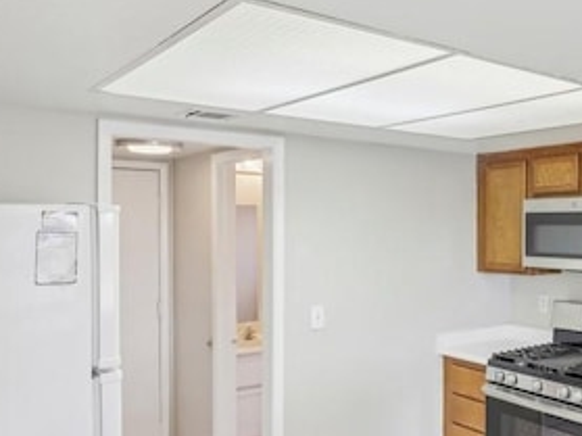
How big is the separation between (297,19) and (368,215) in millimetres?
2179

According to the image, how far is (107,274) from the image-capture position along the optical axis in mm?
2334

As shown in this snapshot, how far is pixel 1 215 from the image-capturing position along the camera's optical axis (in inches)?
84.3

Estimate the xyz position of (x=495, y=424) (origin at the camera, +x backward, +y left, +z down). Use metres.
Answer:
(-3.24, -1.07, 1.09)

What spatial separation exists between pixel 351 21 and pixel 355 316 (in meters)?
2.30

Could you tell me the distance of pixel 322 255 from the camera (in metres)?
3.42

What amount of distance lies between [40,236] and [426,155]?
2.23 meters

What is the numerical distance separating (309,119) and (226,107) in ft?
1.29

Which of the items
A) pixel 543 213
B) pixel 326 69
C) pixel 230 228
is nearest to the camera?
pixel 326 69

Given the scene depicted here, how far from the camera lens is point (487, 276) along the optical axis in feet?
13.0

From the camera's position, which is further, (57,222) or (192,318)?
(192,318)

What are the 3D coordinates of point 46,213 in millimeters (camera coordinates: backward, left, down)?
(-2192, 716, -11)

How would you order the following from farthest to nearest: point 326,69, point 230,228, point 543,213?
point 230,228 > point 543,213 > point 326,69

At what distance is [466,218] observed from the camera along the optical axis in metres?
3.88

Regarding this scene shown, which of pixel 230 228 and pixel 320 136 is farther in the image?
pixel 230 228

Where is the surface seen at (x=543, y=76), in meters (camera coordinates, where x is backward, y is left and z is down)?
(-1.82, -0.75, -0.43)

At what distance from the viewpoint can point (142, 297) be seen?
4.75m

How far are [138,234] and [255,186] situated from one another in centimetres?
93

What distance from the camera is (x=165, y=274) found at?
190 inches

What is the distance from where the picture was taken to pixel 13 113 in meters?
2.80

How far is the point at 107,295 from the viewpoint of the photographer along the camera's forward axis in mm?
2337

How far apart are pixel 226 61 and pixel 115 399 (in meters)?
1.19

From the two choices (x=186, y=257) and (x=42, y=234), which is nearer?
(x=42, y=234)
